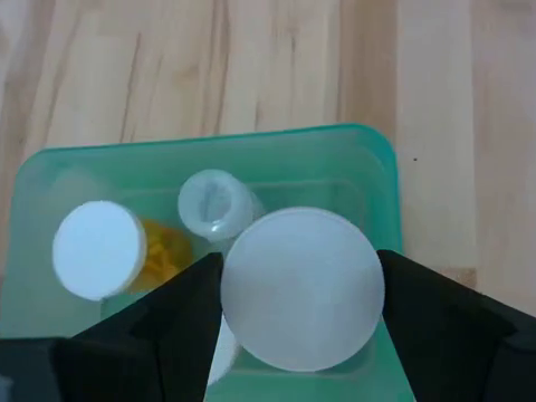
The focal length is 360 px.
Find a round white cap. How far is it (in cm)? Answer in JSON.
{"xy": [101, 240], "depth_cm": 16.7}
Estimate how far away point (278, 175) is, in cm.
22.1
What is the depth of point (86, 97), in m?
0.27
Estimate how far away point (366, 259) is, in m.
0.10
